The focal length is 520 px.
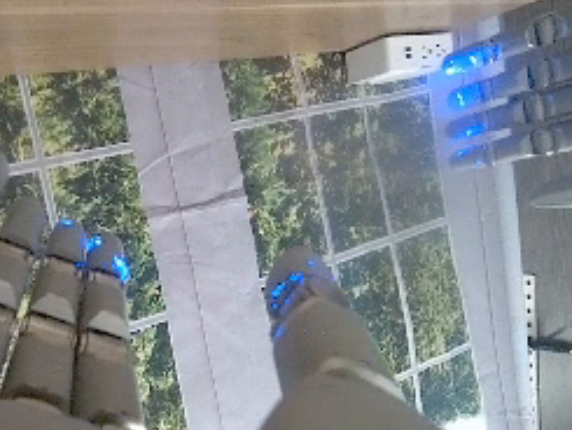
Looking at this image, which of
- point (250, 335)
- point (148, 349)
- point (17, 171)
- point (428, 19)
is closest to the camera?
point (17, 171)

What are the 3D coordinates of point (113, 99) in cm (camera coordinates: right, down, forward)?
(-20.1, -12.7, 60.0)

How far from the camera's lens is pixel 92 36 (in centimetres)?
47.4

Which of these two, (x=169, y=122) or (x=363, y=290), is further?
(x=363, y=290)

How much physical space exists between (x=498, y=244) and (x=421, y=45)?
365mm

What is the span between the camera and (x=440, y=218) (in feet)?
3.135

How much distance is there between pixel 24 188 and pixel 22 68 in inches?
4.51

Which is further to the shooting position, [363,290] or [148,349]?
[363,290]

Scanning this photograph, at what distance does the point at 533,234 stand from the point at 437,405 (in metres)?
1.247

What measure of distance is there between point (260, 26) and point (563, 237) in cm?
164.3

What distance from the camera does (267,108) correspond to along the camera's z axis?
748 millimetres

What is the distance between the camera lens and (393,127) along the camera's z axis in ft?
2.961

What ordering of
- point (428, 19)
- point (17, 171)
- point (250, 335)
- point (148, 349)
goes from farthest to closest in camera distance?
point (428, 19), point (250, 335), point (148, 349), point (17, 171)

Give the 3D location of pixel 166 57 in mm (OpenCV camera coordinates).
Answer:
(-140, -169, 616)

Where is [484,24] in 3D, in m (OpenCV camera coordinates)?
(0.261, -0.247, 0.921)

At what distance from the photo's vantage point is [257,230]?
72.4 centimetres

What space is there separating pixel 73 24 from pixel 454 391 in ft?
2.608

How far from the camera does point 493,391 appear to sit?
1.010 m

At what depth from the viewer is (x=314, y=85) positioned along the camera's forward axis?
0.804m

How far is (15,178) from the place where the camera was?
0.516 meters

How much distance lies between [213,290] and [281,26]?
11.49 inches

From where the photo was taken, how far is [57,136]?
55.2cm

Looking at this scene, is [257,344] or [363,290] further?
[363,290]
